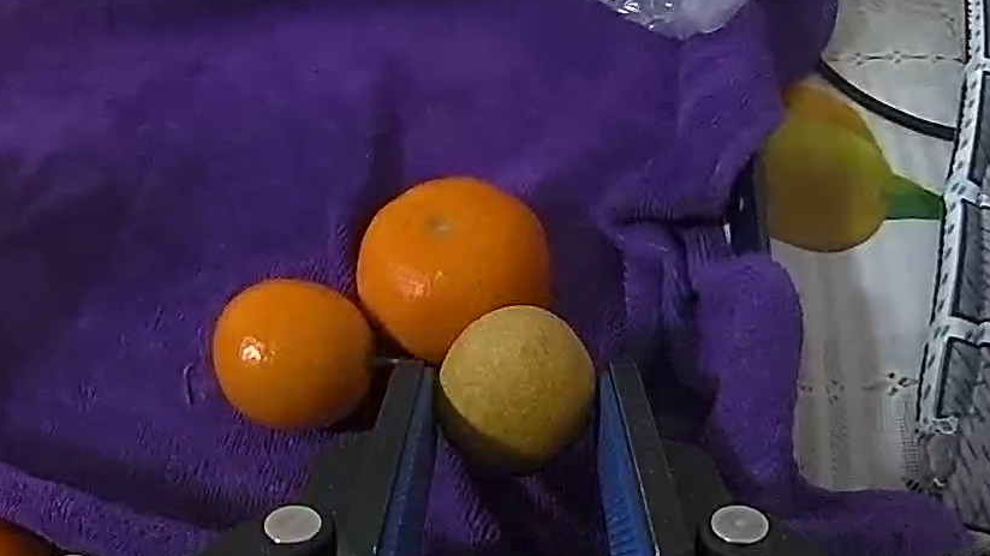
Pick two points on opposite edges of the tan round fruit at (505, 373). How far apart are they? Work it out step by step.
True span: about 2.6 cm
Edge pixels: (472, 319), (557, 458)
Apparent span = sqrt((557 - 472)^2 + (458 - 319)^2) = 163 px
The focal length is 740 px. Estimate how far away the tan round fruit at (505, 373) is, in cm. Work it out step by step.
Depth = focal length * true span / apparent span = 740 * 2.6 / 163 = 11.8 cm
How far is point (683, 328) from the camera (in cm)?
14.9
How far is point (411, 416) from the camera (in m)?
0.102
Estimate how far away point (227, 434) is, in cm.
14.9
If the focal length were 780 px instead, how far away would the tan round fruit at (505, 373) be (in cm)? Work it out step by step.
Depth = focal length * true span / apparent span = 780 * 2.6 / 163 = 12.4 cm
